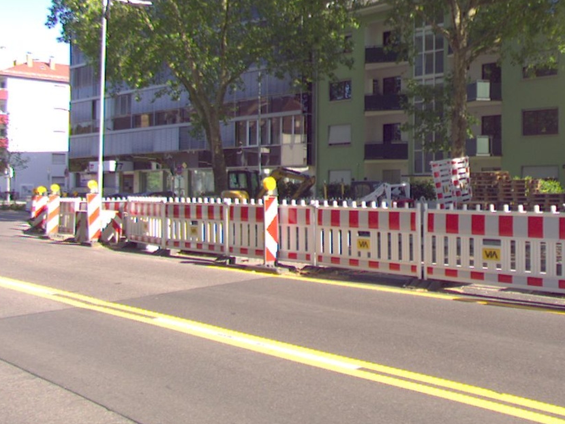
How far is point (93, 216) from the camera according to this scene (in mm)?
16648

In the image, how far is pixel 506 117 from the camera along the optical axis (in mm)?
32953

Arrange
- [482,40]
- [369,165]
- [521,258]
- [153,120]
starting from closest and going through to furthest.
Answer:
[521,258], [482,40], [369,165], [153,120]

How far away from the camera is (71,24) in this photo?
132 feet

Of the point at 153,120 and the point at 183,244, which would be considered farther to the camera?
the point at 153,120

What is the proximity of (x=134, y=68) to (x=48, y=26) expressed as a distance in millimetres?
5221

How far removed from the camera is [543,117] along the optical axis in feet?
117

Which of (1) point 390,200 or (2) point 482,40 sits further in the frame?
(1) point 390,200

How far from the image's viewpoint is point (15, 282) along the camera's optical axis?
10995mm

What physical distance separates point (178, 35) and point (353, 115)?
36.5 feet

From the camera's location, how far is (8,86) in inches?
3347

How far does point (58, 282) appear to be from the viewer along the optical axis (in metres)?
10.9

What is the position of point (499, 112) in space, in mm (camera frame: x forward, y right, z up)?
(34572, 11488, 5138)

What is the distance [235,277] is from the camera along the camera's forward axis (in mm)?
10908

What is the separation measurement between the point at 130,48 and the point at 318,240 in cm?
2325

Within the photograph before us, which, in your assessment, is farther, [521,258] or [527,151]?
[527,151]

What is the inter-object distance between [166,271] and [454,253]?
12272 millimetres

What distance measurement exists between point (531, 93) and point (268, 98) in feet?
64.8

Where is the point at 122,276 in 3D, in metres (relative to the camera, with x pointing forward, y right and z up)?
(11.17, -2.44, -0.96)

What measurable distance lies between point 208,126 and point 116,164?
2350cm

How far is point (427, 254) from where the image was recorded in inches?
791

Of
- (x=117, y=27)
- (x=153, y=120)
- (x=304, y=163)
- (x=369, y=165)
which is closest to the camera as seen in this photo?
(x=117, y=27)

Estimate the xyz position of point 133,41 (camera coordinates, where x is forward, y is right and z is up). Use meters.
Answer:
(38.97, -8.09, 9.24)
